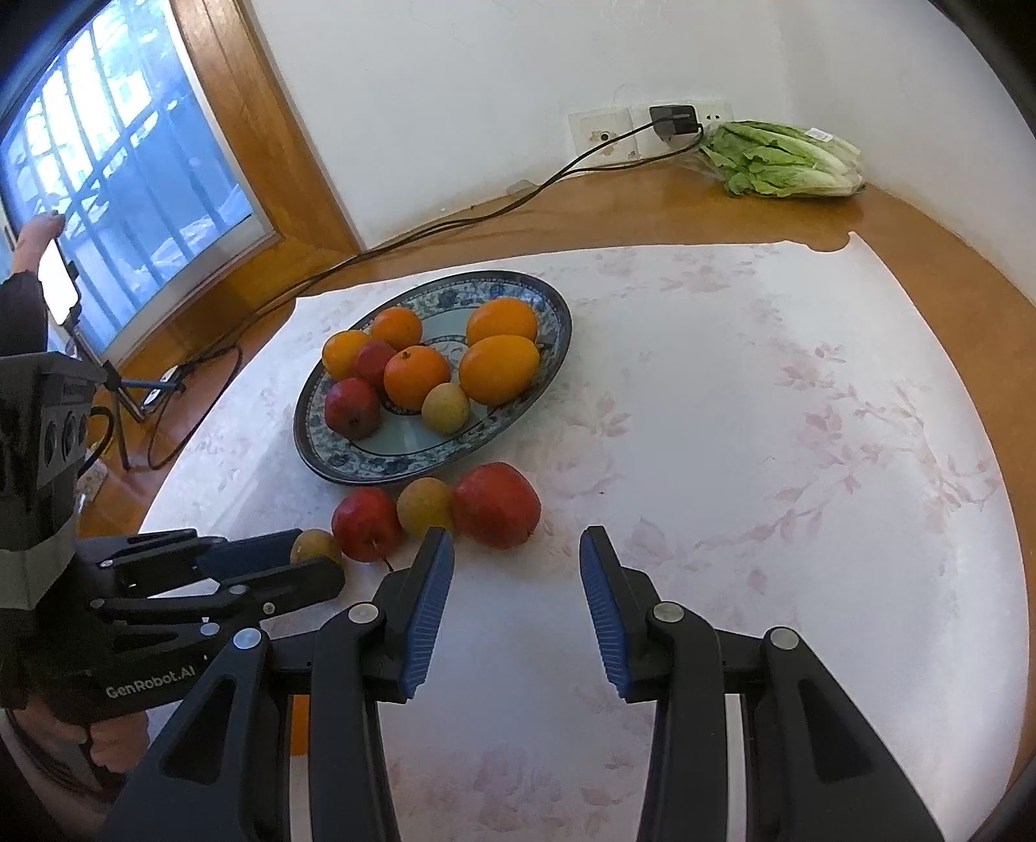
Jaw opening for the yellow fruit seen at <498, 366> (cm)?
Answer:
approximately 3.3 centimetres
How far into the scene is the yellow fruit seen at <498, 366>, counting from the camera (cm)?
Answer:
approximately 17.8 centimetres
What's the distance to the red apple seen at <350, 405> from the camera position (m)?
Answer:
approximately 0.195 metres
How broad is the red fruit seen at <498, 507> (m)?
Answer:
approximately 0.033 metres
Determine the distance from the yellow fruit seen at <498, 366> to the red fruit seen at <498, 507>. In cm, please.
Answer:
approximately 6.9 centimetres
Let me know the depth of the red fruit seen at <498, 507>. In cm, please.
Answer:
approximately 13.8 centimetres
